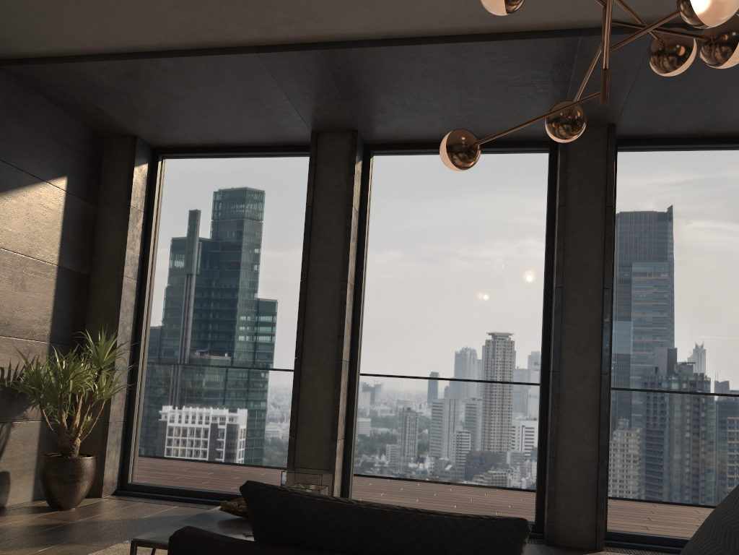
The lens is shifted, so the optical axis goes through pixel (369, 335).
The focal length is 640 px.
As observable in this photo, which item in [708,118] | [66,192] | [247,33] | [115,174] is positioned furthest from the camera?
[115,174]

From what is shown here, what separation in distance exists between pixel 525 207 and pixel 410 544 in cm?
425

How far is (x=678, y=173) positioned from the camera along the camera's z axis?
4.76m

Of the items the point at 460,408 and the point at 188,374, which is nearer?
the point at 460,408

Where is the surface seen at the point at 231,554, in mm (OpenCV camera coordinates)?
(-244, 385, 1124)

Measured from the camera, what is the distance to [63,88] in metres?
4.59

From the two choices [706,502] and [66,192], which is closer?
[706,502]

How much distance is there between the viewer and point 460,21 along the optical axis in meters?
3.55

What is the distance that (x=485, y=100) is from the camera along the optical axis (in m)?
4.36

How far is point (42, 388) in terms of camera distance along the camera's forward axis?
4.62m

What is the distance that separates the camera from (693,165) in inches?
187

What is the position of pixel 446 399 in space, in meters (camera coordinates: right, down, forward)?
(0.60, 0.49, 4.94)

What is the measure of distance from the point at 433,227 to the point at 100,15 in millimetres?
2687

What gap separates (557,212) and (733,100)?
1284mm

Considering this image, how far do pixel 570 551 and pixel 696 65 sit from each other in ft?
10.3

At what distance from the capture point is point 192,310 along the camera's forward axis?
5.44 meters

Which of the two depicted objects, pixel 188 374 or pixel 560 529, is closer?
pixel 560 529

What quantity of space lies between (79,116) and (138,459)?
111 inches

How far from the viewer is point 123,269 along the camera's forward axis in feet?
17.3

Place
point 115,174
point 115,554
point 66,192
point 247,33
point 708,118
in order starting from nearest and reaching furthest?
1. point 115,554
2. point 247,33
3. point 708,118
4. point 66,192
5. point 115,174

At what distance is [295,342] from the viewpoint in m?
5.23

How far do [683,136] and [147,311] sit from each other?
4512 millimetres

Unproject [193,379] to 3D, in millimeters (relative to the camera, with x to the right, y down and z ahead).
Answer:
(-1483, 369, 5377)
